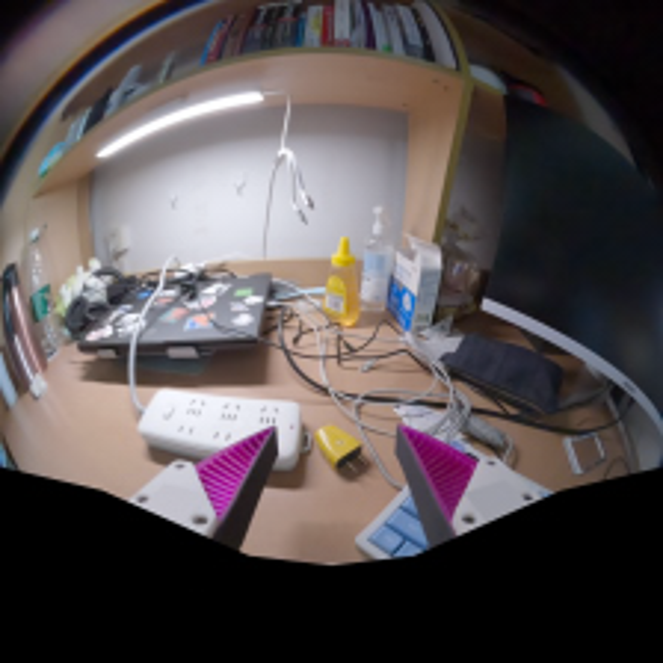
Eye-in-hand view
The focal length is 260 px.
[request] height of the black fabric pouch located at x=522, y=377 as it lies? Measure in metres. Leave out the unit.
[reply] 0.062
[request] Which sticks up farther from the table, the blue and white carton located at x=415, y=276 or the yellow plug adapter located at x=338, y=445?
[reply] blue and white carton
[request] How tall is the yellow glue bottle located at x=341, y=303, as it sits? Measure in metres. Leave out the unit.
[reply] 0.120
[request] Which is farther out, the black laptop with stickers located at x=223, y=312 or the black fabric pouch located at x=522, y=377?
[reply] black laptop with stickers
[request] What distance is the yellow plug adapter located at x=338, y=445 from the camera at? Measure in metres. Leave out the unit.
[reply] 0.225
